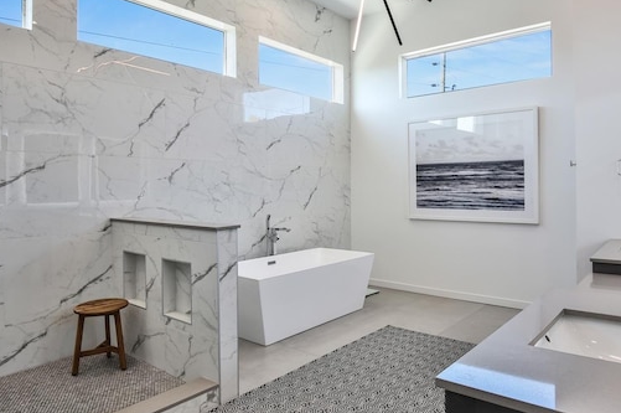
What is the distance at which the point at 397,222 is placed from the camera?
588 centimetres

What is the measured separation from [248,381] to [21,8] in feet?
10.4

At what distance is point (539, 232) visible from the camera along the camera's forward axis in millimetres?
4722

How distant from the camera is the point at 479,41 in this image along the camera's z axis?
5130 millimetres

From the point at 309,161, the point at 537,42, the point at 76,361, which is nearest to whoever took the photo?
the point at 76,361

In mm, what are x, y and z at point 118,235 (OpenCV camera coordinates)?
(-1550, 227, 3638)

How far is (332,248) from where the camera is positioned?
19.5 ft

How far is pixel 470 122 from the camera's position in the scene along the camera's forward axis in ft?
16.9

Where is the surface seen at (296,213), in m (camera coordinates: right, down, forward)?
(-0.17, 0.09, 5.49)

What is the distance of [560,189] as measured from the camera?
456 centimetres

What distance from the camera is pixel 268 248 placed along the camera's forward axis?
16.8ft

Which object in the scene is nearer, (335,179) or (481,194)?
(481,194)

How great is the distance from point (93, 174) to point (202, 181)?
104 cm

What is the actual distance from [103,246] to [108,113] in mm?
1085

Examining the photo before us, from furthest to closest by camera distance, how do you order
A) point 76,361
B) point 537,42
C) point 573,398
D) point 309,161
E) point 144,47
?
point 309,161, point 537,42, point 144,47, point 76,361, point 573,398

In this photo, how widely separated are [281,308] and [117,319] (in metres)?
1.37

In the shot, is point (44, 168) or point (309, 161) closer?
point (44, 168)

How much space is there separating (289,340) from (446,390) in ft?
10.00

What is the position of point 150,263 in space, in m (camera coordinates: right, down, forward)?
(-1.17, 0.41, 3.29)

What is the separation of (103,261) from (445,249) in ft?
12.4

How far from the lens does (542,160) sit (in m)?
4.66

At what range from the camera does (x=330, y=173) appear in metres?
5.97
